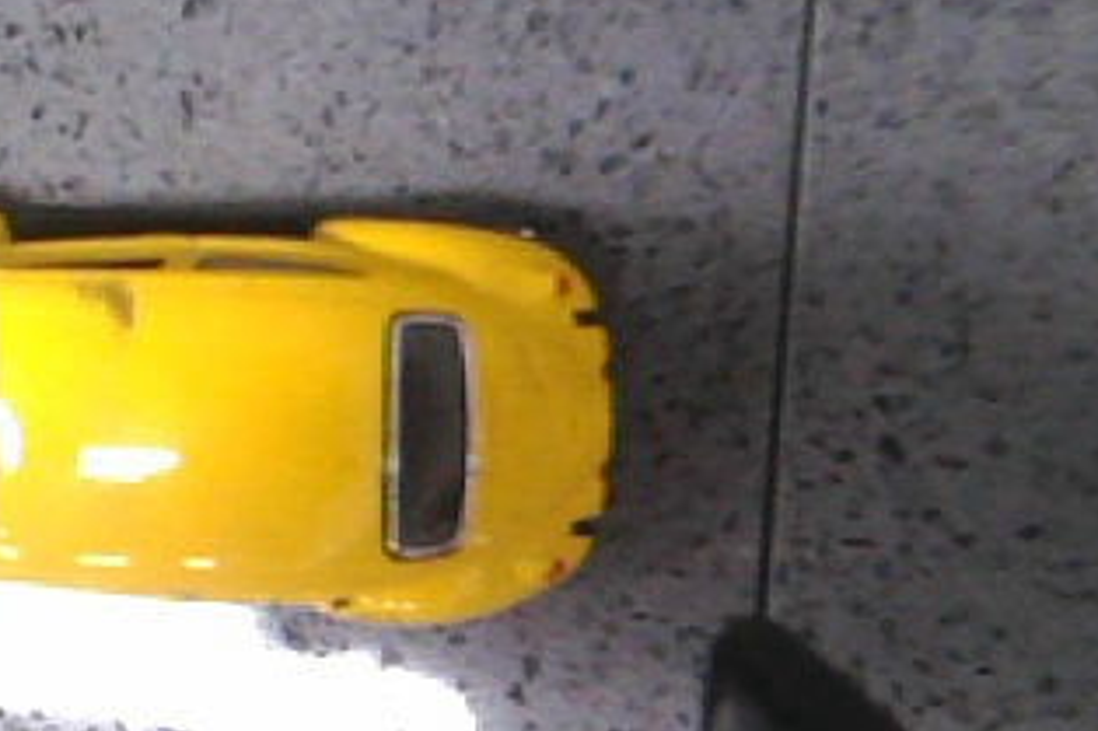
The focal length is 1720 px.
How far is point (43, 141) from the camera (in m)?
0.223
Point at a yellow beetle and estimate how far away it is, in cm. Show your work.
Location: (351, 421)
Endpoints: (163, 592), (175, 236)
Span in pixels = √((175 - 163)² + (592 - 236)²) = 356 px
Real span ≈ 3.9 cm
Distance from the camera = focal length · real span / span in pixels = 1720 · 3.9 / 356 = 18.8 cm
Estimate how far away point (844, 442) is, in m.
0.212
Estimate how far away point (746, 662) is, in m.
0.108
